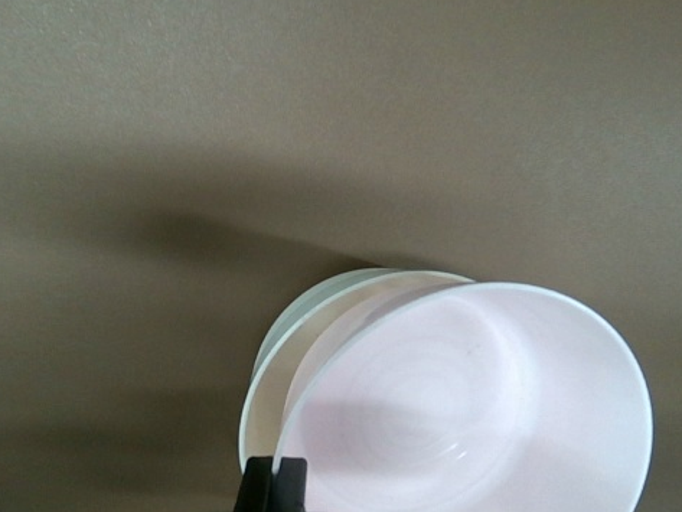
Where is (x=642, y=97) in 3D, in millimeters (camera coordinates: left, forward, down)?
(-131, 252, -69)

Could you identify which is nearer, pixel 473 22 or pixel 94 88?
pixel 94 88

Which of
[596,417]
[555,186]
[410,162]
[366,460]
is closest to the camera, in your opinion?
[596,417]

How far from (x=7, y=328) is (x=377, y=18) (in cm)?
17.9

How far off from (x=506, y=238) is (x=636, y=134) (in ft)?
0.244

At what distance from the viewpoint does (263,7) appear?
0.197 metres

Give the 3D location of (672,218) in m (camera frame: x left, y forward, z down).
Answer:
(-0.159, 0.277, -0.018)

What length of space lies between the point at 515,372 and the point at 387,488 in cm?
6.4

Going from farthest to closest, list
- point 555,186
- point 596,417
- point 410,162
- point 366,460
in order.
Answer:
point 555,186, point 410,162, point 366,460, point 596,417

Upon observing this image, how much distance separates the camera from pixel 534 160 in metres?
0.246

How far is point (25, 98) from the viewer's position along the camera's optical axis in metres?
0.182

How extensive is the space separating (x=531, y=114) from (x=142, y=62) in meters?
0.155

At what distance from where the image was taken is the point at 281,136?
211 millimetres

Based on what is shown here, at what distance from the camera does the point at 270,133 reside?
0.209 meters

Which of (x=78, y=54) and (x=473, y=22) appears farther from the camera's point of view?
(x=473, y=22)

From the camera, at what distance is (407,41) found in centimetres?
21.5

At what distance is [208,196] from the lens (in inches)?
8.22

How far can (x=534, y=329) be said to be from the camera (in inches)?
7.39

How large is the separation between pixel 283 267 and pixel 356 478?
0.085 meters

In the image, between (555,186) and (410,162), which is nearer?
(410,162)

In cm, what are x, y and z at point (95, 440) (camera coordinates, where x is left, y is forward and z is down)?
(10.1, 22.2, 7.6)

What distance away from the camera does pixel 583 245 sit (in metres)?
0.266

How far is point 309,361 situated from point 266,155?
8.3cm
